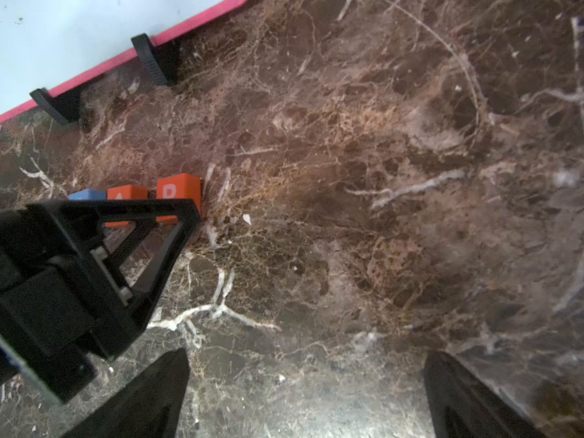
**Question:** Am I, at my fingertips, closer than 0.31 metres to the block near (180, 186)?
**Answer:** Yes

